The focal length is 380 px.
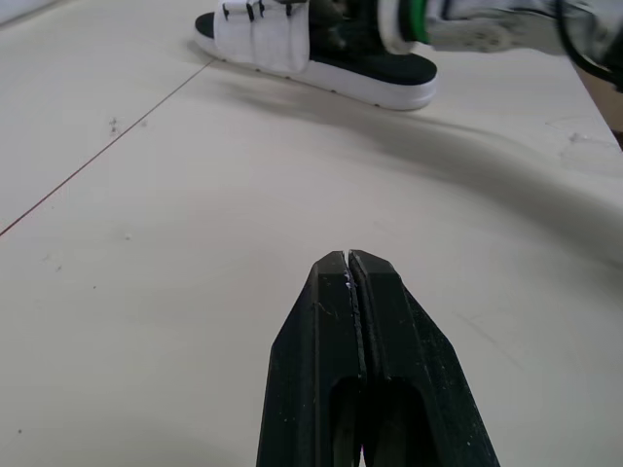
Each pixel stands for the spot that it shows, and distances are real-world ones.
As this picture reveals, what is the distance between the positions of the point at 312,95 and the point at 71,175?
0.669ft

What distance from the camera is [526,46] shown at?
0.856 ft

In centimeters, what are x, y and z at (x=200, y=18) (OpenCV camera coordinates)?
(-11.2, -21.5, 38.0)

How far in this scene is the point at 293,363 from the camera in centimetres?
6.4

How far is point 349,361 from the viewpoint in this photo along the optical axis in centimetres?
6.1

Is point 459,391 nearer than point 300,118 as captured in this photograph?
Yes

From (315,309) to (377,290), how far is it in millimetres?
12

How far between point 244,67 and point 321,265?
0.339 meters

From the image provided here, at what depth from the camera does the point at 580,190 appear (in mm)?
305

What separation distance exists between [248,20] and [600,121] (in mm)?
355

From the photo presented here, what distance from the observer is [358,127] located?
322 mm

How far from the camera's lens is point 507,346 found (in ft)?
0.640

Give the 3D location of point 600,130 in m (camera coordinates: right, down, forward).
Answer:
(0.278, -0.102, 0.372)

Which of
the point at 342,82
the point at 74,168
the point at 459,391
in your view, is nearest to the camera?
the point at 459,391

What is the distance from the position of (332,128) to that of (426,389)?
0.280 m

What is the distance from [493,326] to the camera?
0.666 feet

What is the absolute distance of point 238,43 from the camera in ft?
1.133

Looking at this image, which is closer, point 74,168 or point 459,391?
point 459,391

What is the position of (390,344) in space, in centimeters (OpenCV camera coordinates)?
(1.3, 1.8, 6.3)

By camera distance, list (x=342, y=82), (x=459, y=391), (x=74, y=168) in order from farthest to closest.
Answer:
(x=342, y=82) > (x=74, y=168) > (x=459, y=391)

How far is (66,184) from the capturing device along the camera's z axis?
0.806 feet

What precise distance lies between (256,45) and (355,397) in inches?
13.52
